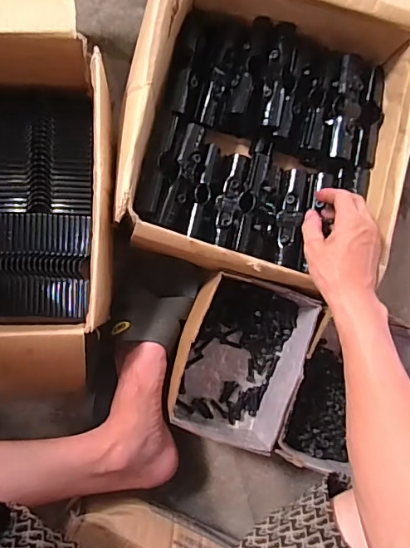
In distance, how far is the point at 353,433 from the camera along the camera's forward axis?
17.37 inches

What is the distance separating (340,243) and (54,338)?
32.1 cm

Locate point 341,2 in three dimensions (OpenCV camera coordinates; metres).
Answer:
(0.149, -0.302, 0.564)

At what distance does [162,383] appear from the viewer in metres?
0.575

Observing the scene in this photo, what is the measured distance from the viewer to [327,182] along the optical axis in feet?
2.096

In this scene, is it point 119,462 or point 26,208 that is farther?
point 26,208

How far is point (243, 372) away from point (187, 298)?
0.437ft

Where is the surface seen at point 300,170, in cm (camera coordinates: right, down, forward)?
(12.2, -13.6, 65.0)

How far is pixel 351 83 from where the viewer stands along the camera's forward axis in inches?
24.23

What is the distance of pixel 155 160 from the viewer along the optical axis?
0.586 metres

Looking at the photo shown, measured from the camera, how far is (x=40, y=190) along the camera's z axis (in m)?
0.587

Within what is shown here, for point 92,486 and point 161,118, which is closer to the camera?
point 92,486

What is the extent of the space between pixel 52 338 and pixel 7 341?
0.157 ft

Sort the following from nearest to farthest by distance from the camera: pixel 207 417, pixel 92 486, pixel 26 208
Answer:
pixel 92 486, pixel 26 208, pixel 207 417

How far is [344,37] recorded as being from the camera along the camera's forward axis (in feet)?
2.107

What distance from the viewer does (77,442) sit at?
1.655 ft

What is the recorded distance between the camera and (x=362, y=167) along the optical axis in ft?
2.063

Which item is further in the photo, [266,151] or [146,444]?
[266,151]

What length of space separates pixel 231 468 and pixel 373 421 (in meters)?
0.281

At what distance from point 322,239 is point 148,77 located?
261 millimetres

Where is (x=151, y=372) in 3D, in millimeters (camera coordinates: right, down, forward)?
(-68, 119, 560)

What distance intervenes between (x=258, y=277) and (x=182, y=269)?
0.428ft

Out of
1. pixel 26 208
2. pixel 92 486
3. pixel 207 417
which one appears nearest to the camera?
pixel 92 486
